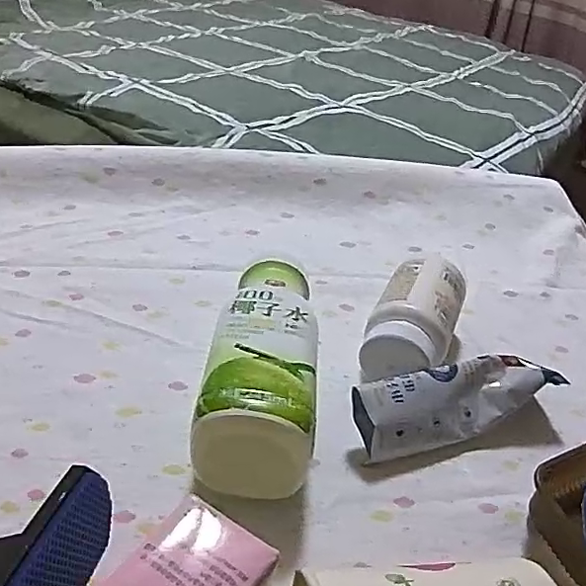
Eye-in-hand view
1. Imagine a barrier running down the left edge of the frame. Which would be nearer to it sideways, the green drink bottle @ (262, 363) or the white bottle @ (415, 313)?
the green drink bottle
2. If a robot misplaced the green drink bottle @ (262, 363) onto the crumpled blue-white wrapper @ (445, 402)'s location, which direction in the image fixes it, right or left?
left
